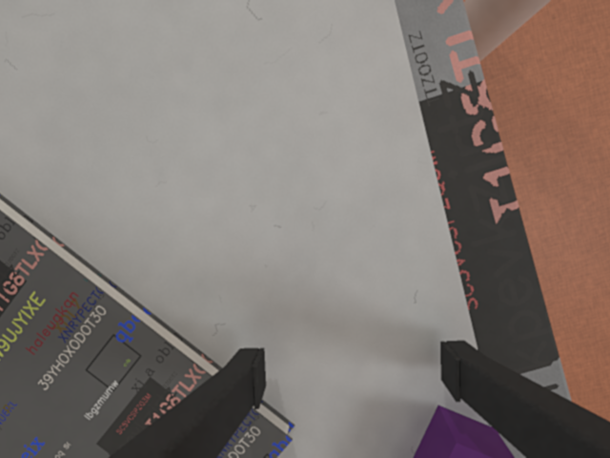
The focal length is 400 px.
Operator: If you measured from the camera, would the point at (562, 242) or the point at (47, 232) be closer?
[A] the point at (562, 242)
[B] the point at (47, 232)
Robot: B
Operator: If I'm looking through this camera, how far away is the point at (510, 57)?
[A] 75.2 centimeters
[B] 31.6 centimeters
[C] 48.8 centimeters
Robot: A
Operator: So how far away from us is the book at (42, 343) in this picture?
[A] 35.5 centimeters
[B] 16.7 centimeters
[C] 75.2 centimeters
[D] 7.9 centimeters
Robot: B
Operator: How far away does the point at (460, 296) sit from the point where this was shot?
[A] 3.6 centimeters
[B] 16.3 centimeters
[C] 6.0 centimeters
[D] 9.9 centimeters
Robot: B
